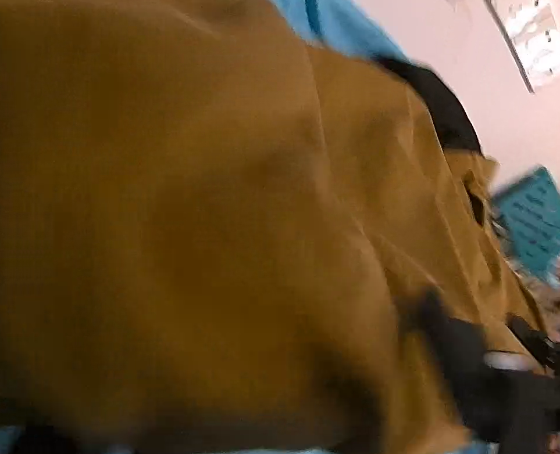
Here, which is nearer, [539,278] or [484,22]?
[484,22]

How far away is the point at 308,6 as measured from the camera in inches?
12.77

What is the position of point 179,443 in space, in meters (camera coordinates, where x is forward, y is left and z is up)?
(0.070, 0.025, -0.050)

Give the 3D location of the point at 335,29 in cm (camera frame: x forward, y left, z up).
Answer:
(35.4, -5.7, 22.3)

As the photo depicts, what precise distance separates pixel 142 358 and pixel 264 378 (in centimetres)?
2.9

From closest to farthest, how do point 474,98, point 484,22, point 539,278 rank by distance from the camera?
1. point 484,22
2. point 474,98
3. point 539,278

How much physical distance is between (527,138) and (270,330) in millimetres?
782

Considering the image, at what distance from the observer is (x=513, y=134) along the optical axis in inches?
23.68

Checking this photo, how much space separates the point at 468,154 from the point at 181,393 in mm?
350

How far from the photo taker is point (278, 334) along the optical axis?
86 mm

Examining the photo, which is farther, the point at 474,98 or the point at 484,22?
the point at 474,98

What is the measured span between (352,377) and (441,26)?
457 millimetres

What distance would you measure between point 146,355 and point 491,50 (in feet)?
1.80

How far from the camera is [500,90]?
19.02 inches

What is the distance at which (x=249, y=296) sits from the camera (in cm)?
8.6

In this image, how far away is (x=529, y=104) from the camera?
512 millimetres

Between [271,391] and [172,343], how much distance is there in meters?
0.03

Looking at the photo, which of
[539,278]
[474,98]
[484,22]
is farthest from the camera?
[539,278]

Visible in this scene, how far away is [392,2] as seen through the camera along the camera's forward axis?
0.35 metres

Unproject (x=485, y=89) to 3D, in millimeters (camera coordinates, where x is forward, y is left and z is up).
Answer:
(485, -334, 226)

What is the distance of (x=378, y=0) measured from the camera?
345 mm

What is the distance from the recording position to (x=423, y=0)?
33.9 cm
